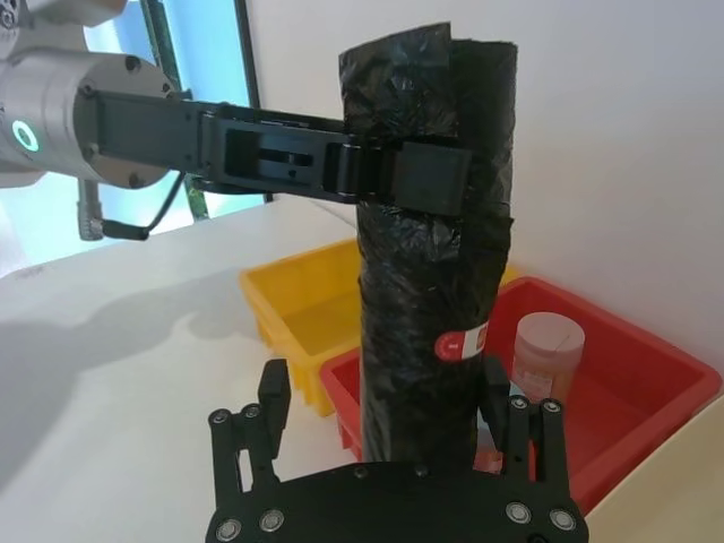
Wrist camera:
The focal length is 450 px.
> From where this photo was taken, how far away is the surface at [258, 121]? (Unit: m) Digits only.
0.131
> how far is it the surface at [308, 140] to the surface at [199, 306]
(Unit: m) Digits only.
0.468
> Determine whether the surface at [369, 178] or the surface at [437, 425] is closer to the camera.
surface at [369, 178]
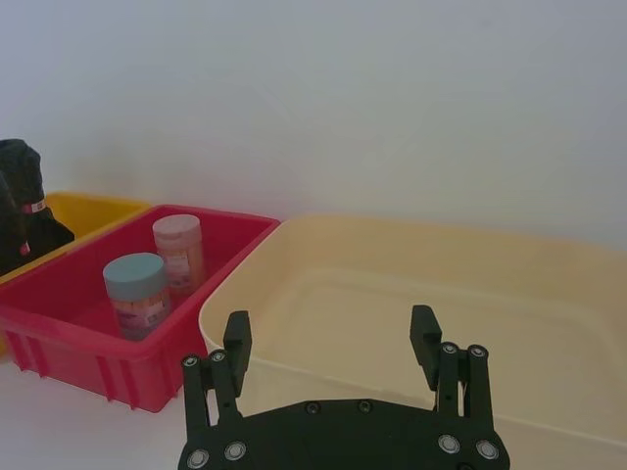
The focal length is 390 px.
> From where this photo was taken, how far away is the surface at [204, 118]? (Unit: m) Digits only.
0.468
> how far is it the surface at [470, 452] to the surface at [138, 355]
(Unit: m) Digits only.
0.231
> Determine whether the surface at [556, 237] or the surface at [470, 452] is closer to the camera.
surface at [470, 452]
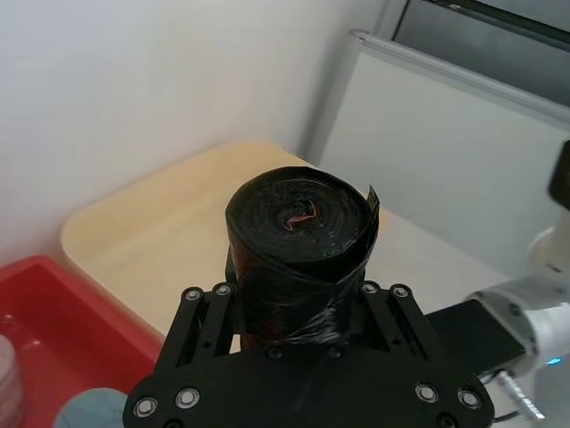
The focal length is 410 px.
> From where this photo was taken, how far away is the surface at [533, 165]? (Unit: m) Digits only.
0.890
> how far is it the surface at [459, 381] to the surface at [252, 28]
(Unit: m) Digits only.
0.565
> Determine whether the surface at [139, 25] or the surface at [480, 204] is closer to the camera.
surface at [139, 25]
